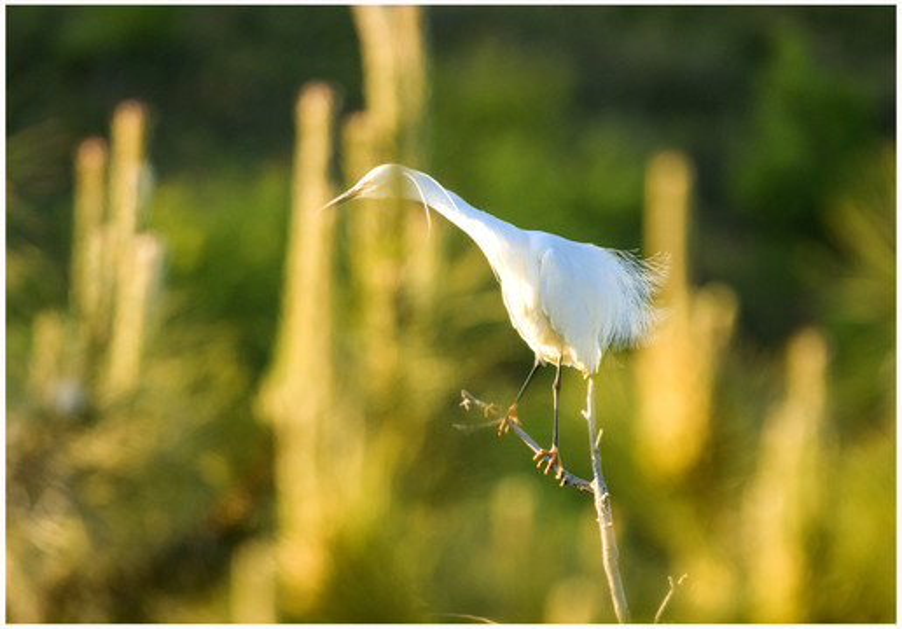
width (the dried stem near (x=605, y=514)) (meters) = 0.02
longest side of the thin twig near (x=523, y=437) (meters) = 0.24
distance from the white egret near (x=542, y=283) to the dried stem near (x=605, y=514) (meters) = 0.36
